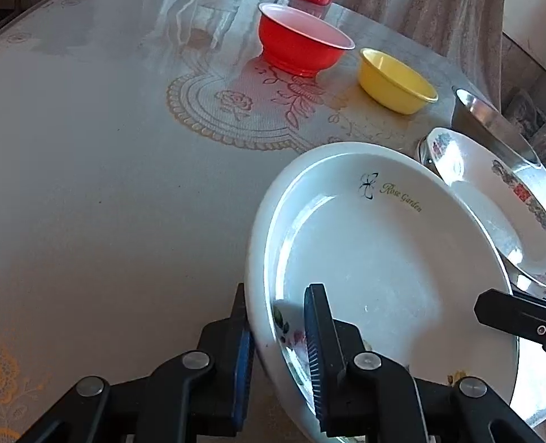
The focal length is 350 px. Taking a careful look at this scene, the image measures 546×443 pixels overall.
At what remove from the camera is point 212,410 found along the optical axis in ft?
0.222

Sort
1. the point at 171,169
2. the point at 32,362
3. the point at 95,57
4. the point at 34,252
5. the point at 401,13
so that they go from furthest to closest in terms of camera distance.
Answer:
1. the point at 401,13
2. the point at 95,57
3. the point at 171,169
4. the point at 34,252
5. the point at 32,362

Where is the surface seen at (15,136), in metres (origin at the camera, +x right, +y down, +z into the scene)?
(-0.163, -0.051, 0.170)

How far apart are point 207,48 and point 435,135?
0.249 metres

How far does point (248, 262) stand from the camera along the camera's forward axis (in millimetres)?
109

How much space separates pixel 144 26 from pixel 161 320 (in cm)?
32.6

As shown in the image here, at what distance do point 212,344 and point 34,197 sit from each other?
0.134 meters

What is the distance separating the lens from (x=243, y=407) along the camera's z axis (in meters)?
0.072

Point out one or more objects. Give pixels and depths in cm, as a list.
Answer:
- table [56,158]: 17.3 cm

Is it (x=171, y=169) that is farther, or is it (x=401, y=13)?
(x=401, y=13)

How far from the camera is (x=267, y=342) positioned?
96mm

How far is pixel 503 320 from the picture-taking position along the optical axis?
14.1cm

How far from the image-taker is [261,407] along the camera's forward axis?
5.28 inches

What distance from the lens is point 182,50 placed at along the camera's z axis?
30.8 centimetres

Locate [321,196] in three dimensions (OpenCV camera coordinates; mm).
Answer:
(23, -12, 160)

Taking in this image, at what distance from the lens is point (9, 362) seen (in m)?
0.102

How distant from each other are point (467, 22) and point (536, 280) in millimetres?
2021

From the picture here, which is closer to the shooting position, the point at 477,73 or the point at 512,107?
the point at 477,73
